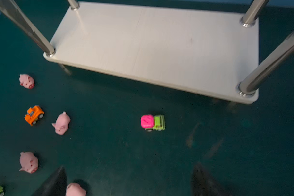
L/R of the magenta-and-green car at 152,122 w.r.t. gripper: right
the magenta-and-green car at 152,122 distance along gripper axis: 21 cm
